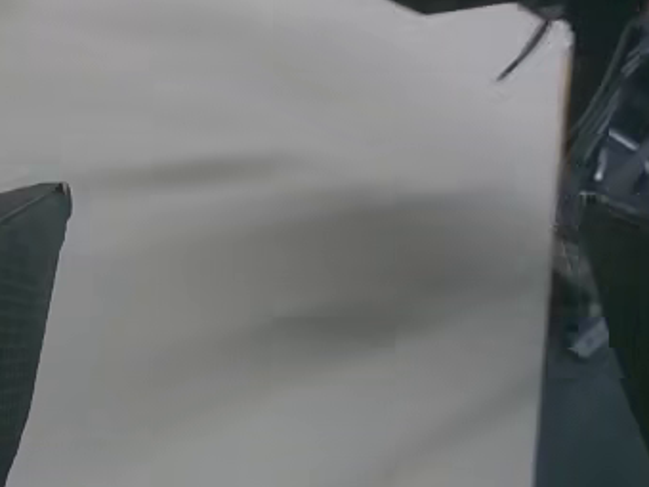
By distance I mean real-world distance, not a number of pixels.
Pixel (516, 390) and pixel (382, 373) are 5.4 cm apart.
Pixel (523, 381) and pixel (245, 190) are 11.9 cm apart.
Pixel (382, 197) and pixel (627, 314) are 22.1 cm apart.
The difference in camera distance, pixel (382, 373) minus pixel (627, 314), is 15.4 cm.
Pixel (506, 262) has a depth from the camera of 32.0 cm.
Weighing pixel (516, 390) against pixel (382, 197) for camera distance, the nearer is pixel (516, 390).
From the lens, pixel (523, 381) is about 27.4 cm away.
Relative to the camera, pixel (245, 190) sits at a depth of 27.7 cm.
